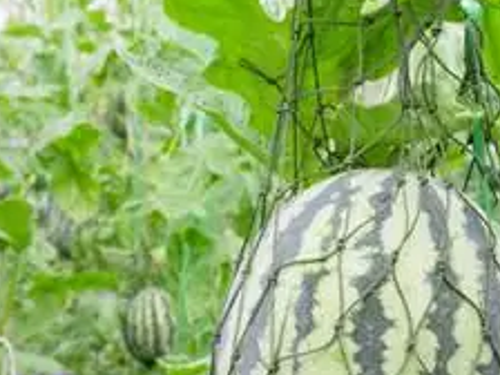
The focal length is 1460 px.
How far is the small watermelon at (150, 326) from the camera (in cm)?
378.9
